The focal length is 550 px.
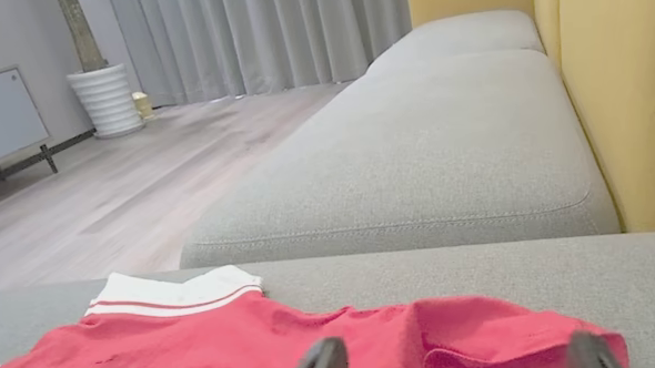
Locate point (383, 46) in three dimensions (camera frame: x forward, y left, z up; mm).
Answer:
(3922, -390, 903)

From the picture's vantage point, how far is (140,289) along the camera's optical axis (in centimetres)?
45.7

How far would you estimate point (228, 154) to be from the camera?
269.4 centimetres

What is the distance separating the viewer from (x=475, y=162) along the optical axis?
0.705 meters

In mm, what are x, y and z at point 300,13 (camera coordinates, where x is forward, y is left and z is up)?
(4016, 146, 1086)

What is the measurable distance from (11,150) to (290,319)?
2.842 m

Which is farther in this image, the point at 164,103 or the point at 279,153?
the point at 164,103

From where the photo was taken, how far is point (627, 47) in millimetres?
600

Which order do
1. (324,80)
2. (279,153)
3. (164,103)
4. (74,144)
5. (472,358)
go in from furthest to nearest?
(164,103)
(324,80)
(74,144)
(279,153)
(472,358)

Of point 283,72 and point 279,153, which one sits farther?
point 283,72

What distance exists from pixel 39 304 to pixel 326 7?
3.606 metres

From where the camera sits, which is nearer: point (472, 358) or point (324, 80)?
point (472, 358)

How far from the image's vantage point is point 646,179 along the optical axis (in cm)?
54.9

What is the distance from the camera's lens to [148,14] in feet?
14.214

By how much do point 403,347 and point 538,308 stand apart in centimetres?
11.9

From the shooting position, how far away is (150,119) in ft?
13.398

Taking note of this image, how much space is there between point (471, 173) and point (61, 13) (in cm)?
369.8

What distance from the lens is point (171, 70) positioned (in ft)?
14.534

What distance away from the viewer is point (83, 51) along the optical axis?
369.3 centimetres

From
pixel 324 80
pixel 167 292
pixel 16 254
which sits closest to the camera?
pixel 167 292

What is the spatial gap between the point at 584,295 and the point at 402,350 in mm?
151

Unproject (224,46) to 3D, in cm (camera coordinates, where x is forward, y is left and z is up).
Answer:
(425.9, 66.5, 90.9)

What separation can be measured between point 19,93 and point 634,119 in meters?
2.952
